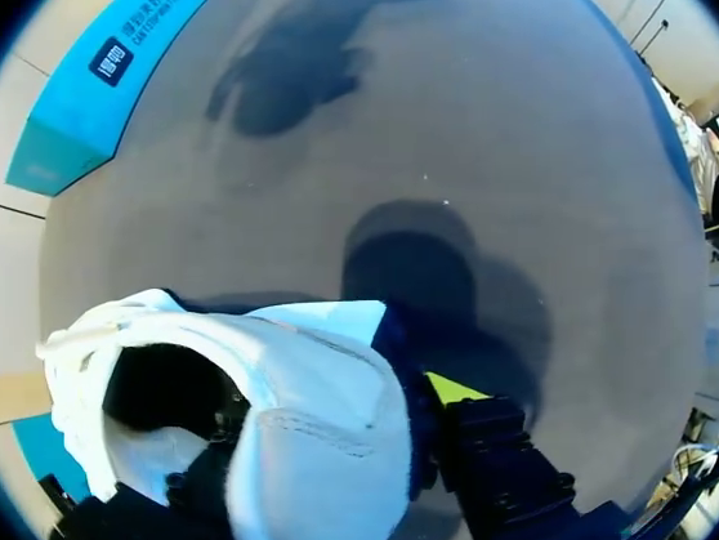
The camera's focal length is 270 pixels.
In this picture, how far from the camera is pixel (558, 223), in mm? 127 millimetres
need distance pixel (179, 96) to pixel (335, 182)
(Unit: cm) 20.7 centimetres
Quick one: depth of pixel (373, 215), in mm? 143 millimetres
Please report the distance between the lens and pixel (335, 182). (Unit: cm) 14.8 centimetres
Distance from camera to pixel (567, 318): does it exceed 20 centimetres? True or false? false
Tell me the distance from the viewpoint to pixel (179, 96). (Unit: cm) 18.3 centimetres
